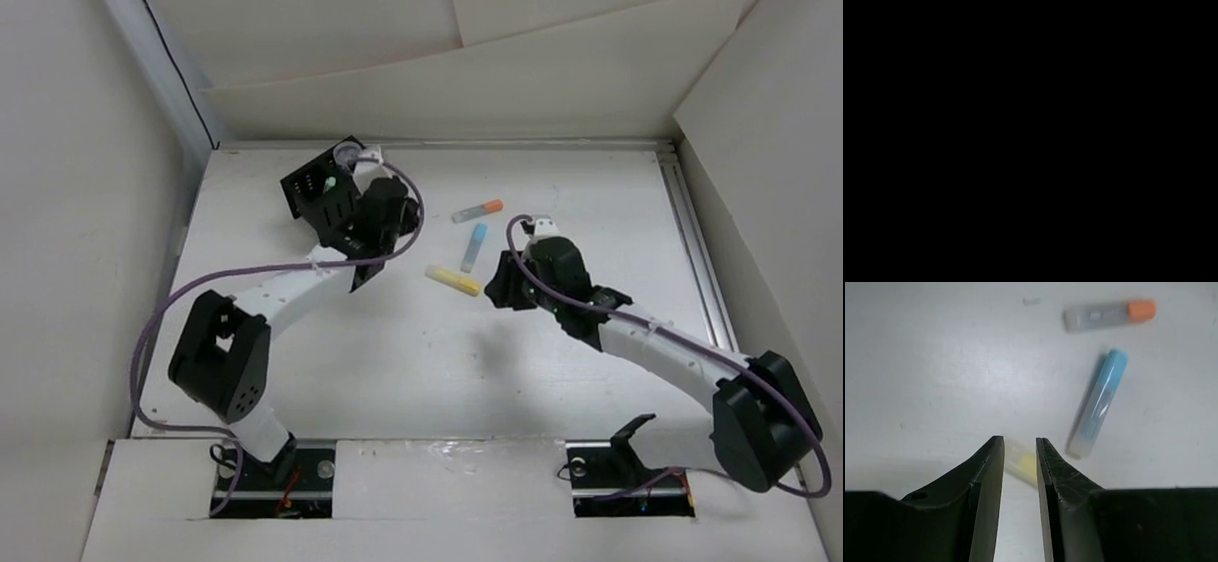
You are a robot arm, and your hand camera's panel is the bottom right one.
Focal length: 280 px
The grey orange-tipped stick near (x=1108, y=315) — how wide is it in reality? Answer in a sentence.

The physical width of the grey orange-tipped stick near (x=1108, y=315) comes out to 2.6 centimeters.

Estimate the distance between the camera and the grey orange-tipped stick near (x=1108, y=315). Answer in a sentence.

The z-distance from the camera to the grey orange-tipped stick near (x=1108, y=315) is 29.6 centimeters.

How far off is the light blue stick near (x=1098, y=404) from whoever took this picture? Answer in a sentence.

From the lens, the light blue stick near (x=1098, y=404) is about 28.4 centimeters away.

